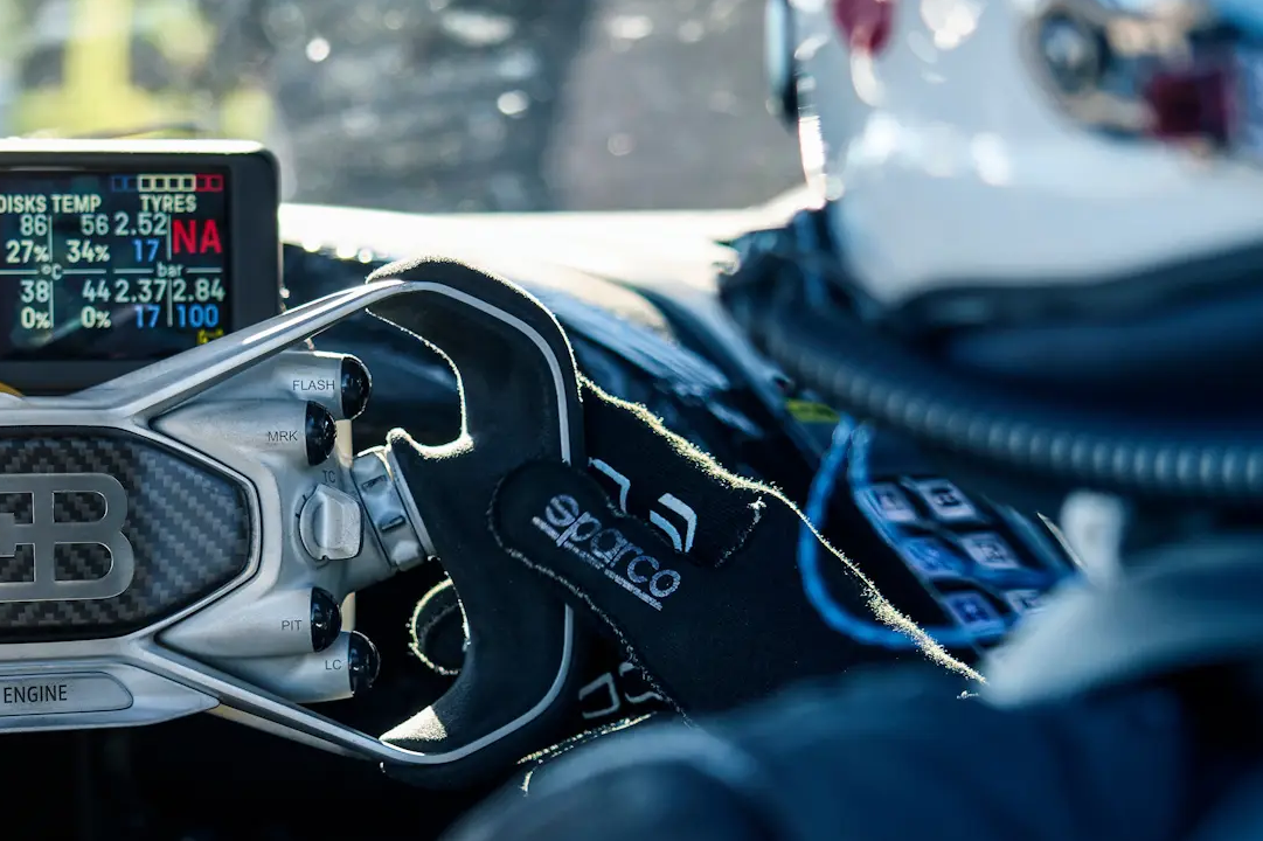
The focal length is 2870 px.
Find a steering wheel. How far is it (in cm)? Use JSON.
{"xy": [7, 542], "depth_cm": 79.6}
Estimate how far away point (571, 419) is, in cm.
79.7
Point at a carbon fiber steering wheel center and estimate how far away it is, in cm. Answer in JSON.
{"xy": [59, 533], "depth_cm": 80.1}
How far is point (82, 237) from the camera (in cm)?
93.0
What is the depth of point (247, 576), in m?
0.822
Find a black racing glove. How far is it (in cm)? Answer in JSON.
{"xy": [682, 564], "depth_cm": 76.0}
